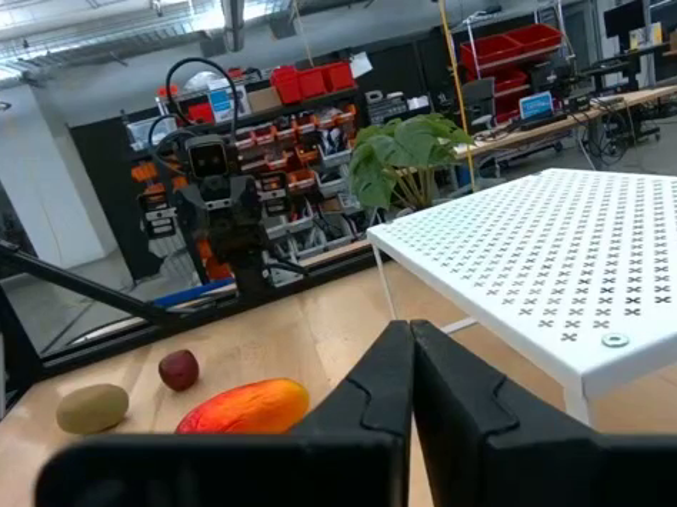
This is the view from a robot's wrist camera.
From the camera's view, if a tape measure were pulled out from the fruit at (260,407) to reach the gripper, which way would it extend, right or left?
right

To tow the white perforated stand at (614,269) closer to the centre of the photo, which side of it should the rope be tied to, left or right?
left

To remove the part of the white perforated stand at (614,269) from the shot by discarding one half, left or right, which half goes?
right

